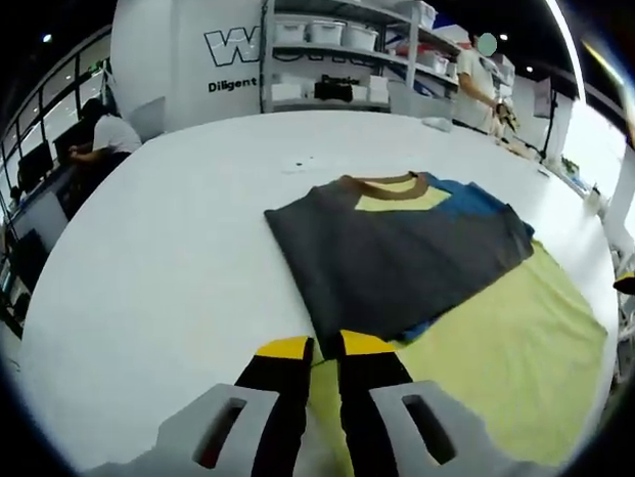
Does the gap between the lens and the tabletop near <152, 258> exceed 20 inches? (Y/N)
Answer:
N
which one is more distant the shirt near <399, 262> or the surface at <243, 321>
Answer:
The shirt near <399, 262>, it's more distant.
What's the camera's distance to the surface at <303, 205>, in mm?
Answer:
Somewhere near 226 millimetres.
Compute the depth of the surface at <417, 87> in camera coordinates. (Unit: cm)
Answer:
236.2 centimetres or so.
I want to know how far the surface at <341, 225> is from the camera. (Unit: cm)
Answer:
20.0 centimetres.
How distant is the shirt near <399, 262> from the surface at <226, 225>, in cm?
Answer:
Around 16.6 centimetres.
